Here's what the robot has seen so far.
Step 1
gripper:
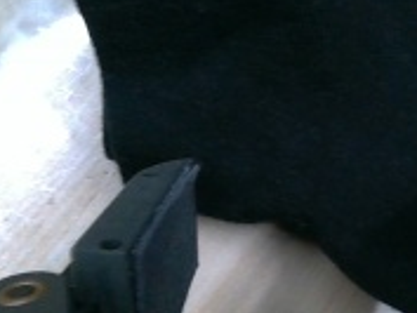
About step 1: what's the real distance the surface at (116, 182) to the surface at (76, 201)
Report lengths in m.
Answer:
0.01 m.
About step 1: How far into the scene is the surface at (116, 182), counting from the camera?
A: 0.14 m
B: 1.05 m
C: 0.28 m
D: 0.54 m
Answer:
A: 0.14 m
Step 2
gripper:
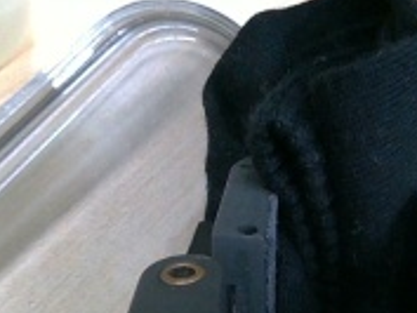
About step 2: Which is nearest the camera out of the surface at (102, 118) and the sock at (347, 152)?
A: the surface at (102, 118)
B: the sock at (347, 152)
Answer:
B: the sock at (347, 152)
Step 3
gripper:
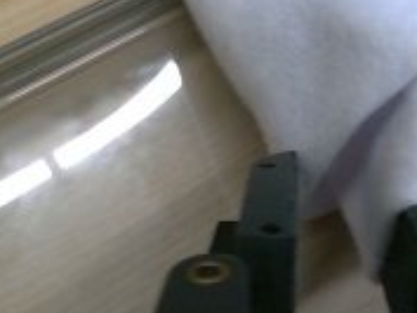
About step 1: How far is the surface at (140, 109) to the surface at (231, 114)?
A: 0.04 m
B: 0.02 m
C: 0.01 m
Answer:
B: 0.02 m
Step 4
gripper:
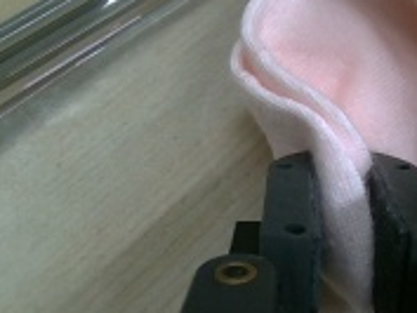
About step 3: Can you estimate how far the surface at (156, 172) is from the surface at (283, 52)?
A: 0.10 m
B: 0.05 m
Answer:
B: 0.05 m
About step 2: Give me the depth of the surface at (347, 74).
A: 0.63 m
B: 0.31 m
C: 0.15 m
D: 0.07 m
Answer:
D: 0.07 m
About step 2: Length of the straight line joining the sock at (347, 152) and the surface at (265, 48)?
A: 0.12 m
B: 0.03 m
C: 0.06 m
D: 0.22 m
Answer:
B: 0.03 m
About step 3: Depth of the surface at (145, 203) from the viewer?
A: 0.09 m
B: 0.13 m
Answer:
B: 0.13 m
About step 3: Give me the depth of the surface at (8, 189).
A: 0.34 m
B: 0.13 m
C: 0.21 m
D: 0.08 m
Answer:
B: 0.13 m
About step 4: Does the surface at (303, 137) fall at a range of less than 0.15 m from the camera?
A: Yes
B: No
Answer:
A: Yes
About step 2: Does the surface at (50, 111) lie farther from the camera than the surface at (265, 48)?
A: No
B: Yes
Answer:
B: Yes
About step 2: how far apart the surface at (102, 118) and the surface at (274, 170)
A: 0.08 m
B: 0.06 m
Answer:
A: 0.08 m
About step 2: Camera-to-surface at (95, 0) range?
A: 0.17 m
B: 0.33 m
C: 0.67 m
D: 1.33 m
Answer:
A: 0.17 m
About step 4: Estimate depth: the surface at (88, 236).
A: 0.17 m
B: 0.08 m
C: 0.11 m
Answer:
C: 0.11 m
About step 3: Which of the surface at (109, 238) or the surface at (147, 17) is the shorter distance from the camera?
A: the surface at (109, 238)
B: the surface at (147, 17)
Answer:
A: the surface at (109, 238)
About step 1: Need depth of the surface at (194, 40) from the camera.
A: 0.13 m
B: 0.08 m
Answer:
A: 0.13 m
